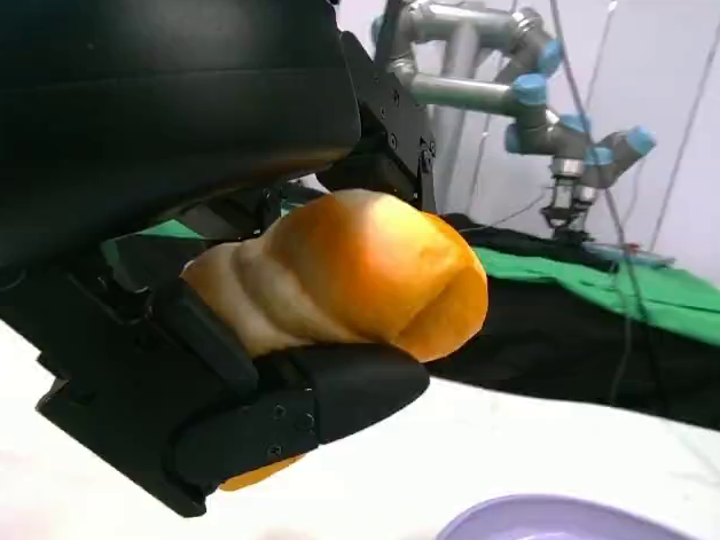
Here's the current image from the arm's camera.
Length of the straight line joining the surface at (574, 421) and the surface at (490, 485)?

165 mm

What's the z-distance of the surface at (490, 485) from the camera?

296 mm

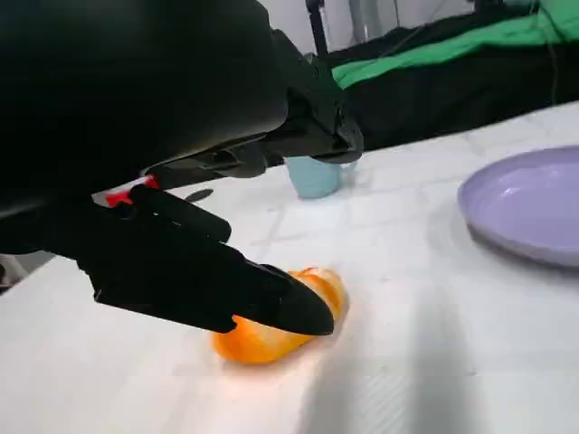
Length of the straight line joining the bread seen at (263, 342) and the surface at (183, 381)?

72 mm

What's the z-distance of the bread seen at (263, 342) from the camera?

244 mm

